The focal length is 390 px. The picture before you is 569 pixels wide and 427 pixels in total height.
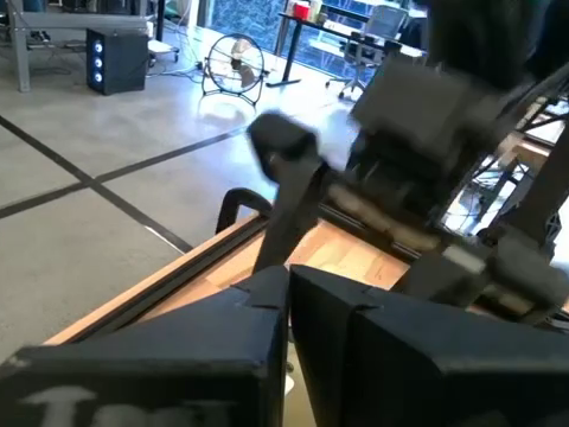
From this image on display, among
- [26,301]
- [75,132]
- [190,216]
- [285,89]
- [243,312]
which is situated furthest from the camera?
[285,89]

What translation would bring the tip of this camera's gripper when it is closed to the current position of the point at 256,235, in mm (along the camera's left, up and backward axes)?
(50, -18, -552)

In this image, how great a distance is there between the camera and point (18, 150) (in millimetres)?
2260

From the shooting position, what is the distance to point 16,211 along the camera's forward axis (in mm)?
1796

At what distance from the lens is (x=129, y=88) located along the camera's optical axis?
11.613 ft

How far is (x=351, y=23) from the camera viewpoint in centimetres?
448.5

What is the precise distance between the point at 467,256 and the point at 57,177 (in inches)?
94.46

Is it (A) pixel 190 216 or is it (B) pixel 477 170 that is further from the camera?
(A) pixel 190 216

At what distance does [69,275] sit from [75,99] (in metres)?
2.155

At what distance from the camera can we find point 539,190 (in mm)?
599

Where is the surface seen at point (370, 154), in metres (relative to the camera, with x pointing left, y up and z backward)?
(-0.045, 0.031, -0.206)

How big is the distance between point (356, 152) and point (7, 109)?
3.278 m

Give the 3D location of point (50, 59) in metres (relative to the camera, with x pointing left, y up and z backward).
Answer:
(2.384, 1.566, -3.710)

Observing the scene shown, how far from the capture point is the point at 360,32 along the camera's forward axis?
4391 millimetres

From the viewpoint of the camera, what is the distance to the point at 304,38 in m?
4.975

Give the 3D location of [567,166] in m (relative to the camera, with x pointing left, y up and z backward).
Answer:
(-0.398, 0.066, -0.572)

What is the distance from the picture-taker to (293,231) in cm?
22.1

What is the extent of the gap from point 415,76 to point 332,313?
0.419 feet

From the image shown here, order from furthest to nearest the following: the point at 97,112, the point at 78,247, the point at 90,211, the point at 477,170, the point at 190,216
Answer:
the point at 97,112 > the point at 190,216 > the point at 90,211 > the point at 78,247 > the point at 477,170

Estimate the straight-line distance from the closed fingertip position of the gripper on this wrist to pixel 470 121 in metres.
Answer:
0.109

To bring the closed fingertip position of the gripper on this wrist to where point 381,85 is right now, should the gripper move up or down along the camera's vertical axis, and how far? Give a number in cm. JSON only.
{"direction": "up", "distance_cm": 7.5}

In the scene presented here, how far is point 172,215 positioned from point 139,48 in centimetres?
212.0

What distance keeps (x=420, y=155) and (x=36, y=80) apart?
13.004 ft

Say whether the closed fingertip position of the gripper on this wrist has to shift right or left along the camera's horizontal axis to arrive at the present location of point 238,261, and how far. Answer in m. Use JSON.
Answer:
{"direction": "left", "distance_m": 0.073}

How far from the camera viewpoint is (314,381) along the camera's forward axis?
0.074 meters

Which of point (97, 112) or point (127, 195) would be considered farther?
point (97, 112)
